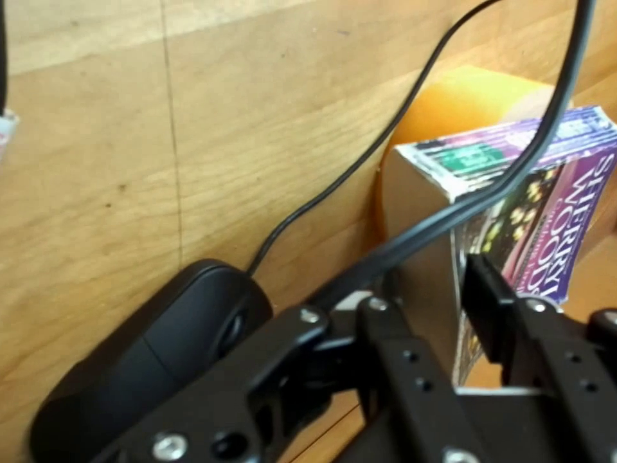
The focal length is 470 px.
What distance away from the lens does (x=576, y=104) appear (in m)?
0.36

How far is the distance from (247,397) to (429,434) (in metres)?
0.04

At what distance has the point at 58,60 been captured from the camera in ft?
0.45

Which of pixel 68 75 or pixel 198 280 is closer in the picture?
pixel 68 75

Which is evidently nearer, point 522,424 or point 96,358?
point 522,424

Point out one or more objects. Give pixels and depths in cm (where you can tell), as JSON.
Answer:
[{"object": "dark cable", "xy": [427, 237]}, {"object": "black computer mouse", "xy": [145, 366], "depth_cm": 17.5}]

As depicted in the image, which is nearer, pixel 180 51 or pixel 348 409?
pixel 180 51

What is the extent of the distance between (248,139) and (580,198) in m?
0.15

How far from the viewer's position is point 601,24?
12.76 inches

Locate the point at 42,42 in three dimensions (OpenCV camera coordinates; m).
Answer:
(-0.071, -0.051, 0.132)

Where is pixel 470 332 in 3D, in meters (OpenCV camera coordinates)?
(0.062, 0.039, 0.177)

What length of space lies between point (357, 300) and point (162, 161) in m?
0.08

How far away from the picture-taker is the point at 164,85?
6.18 inches

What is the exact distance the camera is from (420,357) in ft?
0.31

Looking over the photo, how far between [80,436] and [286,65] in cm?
15.5

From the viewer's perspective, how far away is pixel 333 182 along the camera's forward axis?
0.23 metres

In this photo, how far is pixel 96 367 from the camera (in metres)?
0.18

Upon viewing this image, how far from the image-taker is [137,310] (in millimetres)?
187
